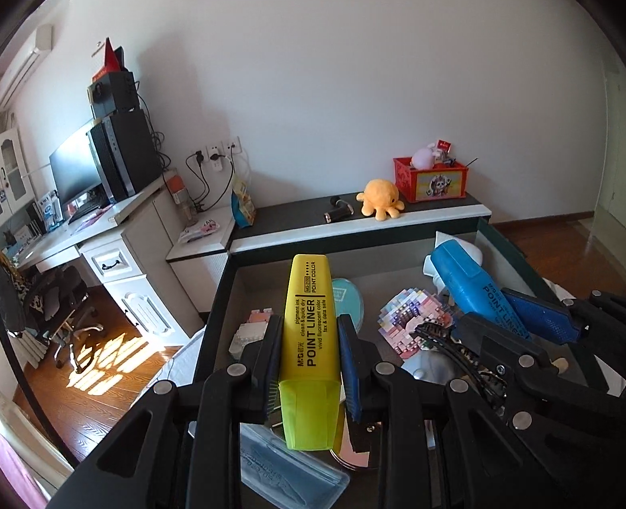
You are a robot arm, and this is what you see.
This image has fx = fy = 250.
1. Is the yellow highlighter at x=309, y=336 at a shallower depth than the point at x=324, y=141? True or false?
True.
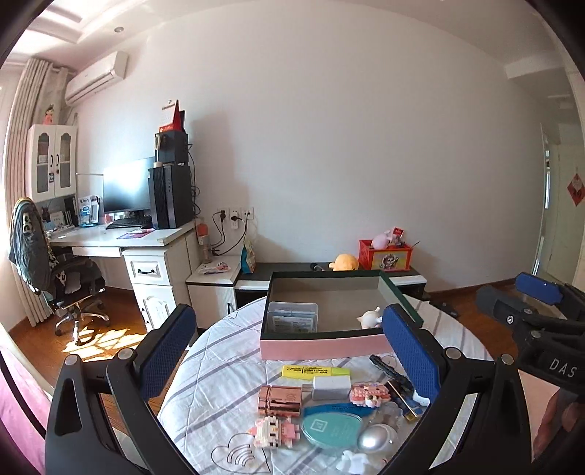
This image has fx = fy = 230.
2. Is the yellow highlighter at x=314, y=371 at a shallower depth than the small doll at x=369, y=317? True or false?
True.
